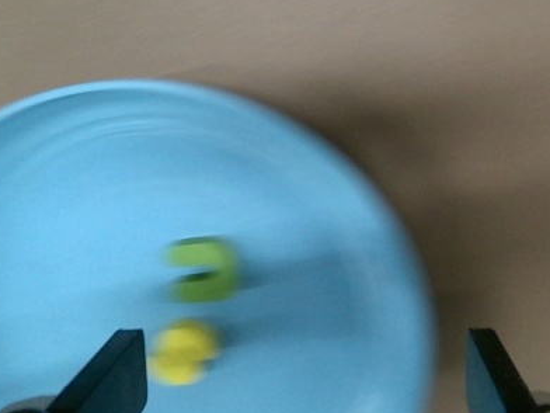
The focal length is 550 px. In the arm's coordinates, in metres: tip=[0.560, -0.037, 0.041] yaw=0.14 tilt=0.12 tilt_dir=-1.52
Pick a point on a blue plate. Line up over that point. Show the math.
Blue plate: at (34, 229)
Where the gripper would land: (316, 276)
Offset right in the image ≈ -0.107 m
Offset up in the image ≈ 0.019 m
Image right, in the arm's axes = (cos(yaw), sin(yaw)) = (cos(0.14), sin(0.14)) = (0.990, 0.140)
Image up, in the arm's axes = (-sin(yaw), cos(yaw)) = (-0.140, 0.990)
Move = offset right × image right + offset up × image up = -0.107 × (0.990, 0.140) + 0.019 × (-0.140, 0.990) = (-0.109, 0.004) m
Target = tip + move = (0.560, -0.037) + (-0.109, 0.004) = (0.451, -0.033) m
Distance to move = √((-0.109)² + 0.004²) = 0.109 m
Lined up before moving (within 0.02 m)? 0.109 ≥ 0.02, so no
